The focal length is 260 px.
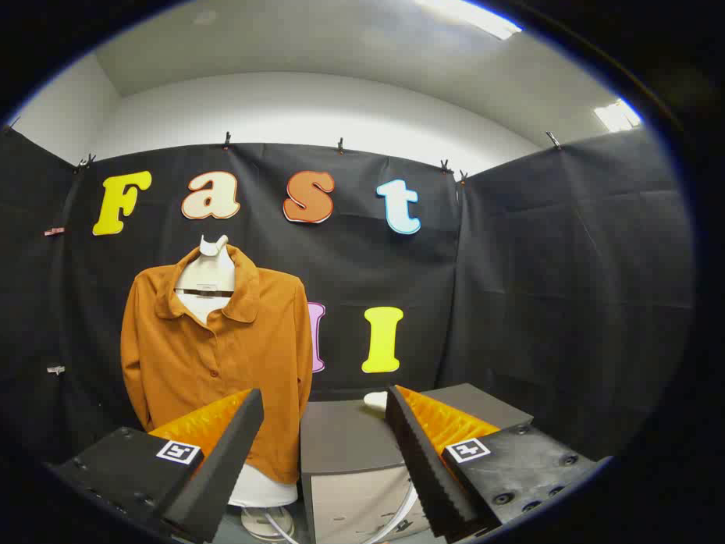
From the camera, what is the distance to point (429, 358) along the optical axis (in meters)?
1.058

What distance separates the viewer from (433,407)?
11.0 cm

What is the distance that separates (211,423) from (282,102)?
147.3 cm

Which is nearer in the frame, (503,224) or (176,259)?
(176,259)

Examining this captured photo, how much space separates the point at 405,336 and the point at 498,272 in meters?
0.507

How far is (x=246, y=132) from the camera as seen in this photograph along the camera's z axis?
0.929 meters

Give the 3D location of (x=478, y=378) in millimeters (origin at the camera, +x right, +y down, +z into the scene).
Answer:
(526, 521, 951)

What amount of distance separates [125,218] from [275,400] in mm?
988

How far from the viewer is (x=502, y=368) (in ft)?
2.836

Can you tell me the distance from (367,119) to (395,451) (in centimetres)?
153.2

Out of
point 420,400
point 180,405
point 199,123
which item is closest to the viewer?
point 420,400

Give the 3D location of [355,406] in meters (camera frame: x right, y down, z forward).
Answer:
(-0.007, 0.396, 0.577)

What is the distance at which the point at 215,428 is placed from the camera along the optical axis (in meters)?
0.079

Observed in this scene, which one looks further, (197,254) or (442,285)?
(442,285)

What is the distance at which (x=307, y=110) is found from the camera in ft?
3.412

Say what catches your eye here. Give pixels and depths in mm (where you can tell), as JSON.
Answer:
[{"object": "white cord", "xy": [390, 528]}, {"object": "white mannequin torso", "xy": [208, 278], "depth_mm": 453}, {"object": "orange-brown buttoned shirt", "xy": [215, 360], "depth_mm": 413}, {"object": "grey cabinet", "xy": [345, 442], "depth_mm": 403}]

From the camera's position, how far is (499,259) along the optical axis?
979mm

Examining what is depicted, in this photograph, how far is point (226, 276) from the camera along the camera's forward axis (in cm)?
46.7
